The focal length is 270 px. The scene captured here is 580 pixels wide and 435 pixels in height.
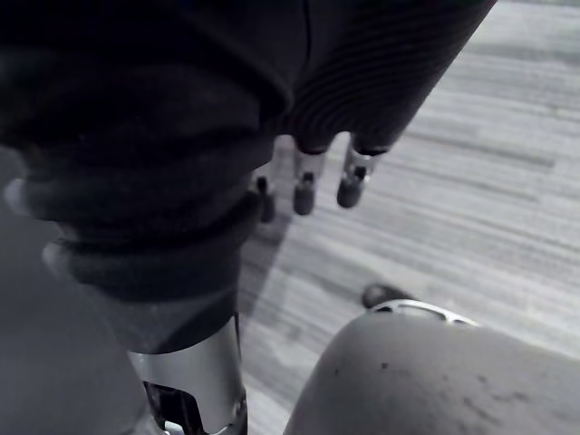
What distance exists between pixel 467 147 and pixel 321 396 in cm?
57.0

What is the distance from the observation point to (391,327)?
11.5 cm

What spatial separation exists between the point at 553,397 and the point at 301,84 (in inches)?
4.93

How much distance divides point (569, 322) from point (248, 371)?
0.60 metres

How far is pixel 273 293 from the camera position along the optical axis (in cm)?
62.4

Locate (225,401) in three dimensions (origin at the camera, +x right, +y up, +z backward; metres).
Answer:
(-0.018, -0.053, -0.084)

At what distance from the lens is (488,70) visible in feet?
1.68

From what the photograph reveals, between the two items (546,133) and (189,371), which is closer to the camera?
(189,371)

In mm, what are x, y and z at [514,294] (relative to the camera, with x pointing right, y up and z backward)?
(392, -112, -462)

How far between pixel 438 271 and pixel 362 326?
46.4cm

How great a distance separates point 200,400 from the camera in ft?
0.26

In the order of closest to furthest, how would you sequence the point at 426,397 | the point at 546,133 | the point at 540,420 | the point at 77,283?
the point at 77,283 → the point at 426,397 → the point at 540,420 → the point at 546,133

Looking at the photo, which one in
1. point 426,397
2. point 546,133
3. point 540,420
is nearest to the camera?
point 426,397

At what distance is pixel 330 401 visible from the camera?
3.55 inches

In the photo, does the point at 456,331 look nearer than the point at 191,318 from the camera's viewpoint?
No

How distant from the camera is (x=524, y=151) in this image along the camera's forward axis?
18.77 inches

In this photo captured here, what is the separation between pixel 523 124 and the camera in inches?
18.98

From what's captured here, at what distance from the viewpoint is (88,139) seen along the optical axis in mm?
45

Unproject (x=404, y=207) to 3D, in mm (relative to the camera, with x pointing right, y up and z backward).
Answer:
(240, 40, -540)

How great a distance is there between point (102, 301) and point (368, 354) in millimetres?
88

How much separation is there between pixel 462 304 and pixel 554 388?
0.47 meters

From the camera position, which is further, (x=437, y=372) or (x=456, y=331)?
(x=456, y=331)

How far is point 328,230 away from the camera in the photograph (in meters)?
0.59
